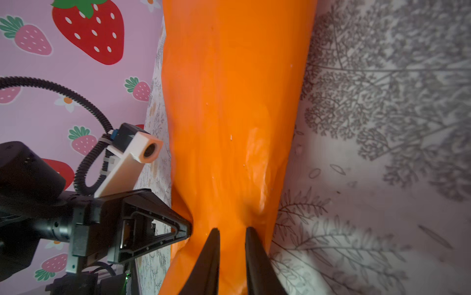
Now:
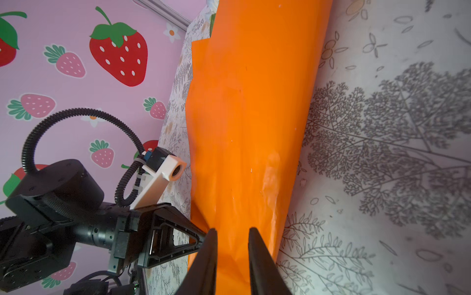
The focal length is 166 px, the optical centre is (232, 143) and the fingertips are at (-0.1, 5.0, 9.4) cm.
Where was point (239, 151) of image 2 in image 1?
[214, 116]
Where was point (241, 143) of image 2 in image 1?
[216, 105]
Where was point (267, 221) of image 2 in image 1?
[254, 203]
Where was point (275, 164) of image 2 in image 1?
[262, 122]
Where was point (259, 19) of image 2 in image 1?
out of view
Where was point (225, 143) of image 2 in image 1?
[199, 109]
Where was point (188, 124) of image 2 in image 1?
[164, 96]
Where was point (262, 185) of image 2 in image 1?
[245, 156]
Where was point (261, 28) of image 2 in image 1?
out of view
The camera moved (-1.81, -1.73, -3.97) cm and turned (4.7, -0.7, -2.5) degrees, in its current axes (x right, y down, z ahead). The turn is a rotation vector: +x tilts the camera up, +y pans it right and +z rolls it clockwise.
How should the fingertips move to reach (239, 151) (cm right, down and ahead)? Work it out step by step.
Same point in image 1: (214, 116)
Lens distortion: small
With the camera's turn undone = (214, 116) rotated by (-4.7, 0.7, 2.5) degrees = (217, 129)
Shift in x = 217 - 239 = -22 px
Pixels from centre = 217 - 232 = -15 px
Depth = (focal length × move right - pixels from centre × move ahead) / shift = (166 × (-1.81) - (-15) × (-3.97)) / (-22) = (-300.46 - 59.55) / (-22) = -360.01 / (-22) = 16.4 cm
Right of the camera = (x - centre x) × depth / focal length = (239 - 232) × 16.4 / 166 = 0.7 cm
Down from the camera = (y - centre y) × depth / focal length = (151 - 143) × 16.4 / 166 = 0.8 cm
From the fingertips = (right, down, depth) - fingertips = (0.7, 0.8, 16.4) - (-0.1, 5.0, 9.4) = (0.8, -4.2, 7.0) cm
Between the fingers? no
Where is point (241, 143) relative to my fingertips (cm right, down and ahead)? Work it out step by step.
Same point in image 1: (216, 105)
Lens distortion: small
With the camera's turn undone = (216, 105) rotated by (-4.7, 0.7, 2.5) degrees = (220, 119)
Shift in y = 119 - 143 = -24 px
Pixels from centre = 119 - 143 = -24 px
Depth = (focal length × move down - pixels from centre × move ahead) / shift = (166 × (-1.73) - (-24) × (-3.97)) / (-24) = (-287.18 - 95.28) / (-24) = -382.46 / (-24) = 15.9 cm
Right of the camera = (x - centre x) × depth / focal length = (241 - 232) × 15.9 / 166 = 0.9 cm
Down from the camera = (y - centre y) × depth / focal length = (143 - 143) × 15.9 / 166 = 0.0 cm
From the fingertips = (right, down, depth) - fingertips = (0.9, 0.0, 15.9) - (-0.1, 5.0, 9.4) = (1.0, -5.0, 6.5) cm
Between the fingers? no
